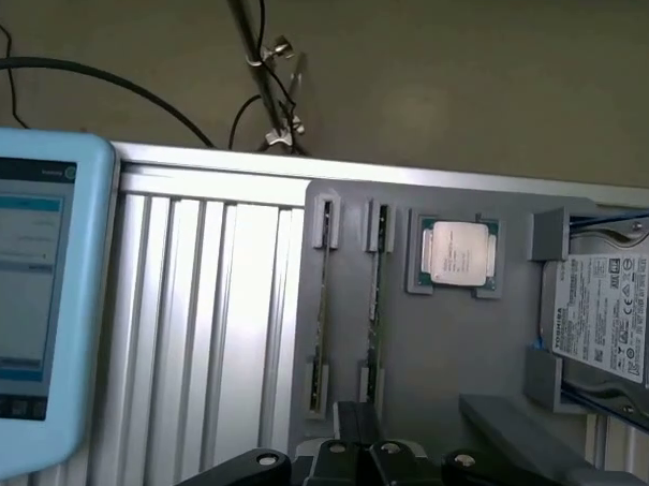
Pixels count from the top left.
(1) How far into the scene is the loose CPU at x=456, y=253, counting from the camera?
[A] 11.1 inches
[B] 18.4 inches
Solution: [A]
(2) How far into the scene is the point at x=578, y=187, counting from the camera?
[A] 17.5 inches
[B] 12.0 inches
Solution: [B]
(3) How far into the scene is the ribbed aluminium table at x=214, y=334, counting from the camera?
[A] 17.4 inches
[B] 11.8 inches
[C] 25.6 inches
[D] 8.0 inches
Solution: [B]
(4) How far into the scene is the hard drive at x=610, y=318, counting from the camera?
[A] 13.6 inches
[B] 5.5 inches
[C] 3.5 inches
[D] 8.6 inches
Solution: [D]
(5) How far into the scene is the grey tray at x=450, y=345, counting from the camera?
[A] 16.5 inches
[B] 8.0 inches
[C] 11.5 inches
[D] 5.6 inches
Solution: [C]
(6) How far into the scene is the point at x=441, y=112, counting from the camera?
[A] 67.4 inches
[B] 46.3 inches
[C] 31.8 inches
[D] 21.9 inches
Solution: [B]
(7) Camera distance of the blue-framed tablet at x=26, y=302?
[A] 19.1 inches
[B] 10.4 inches
Solution: [B]
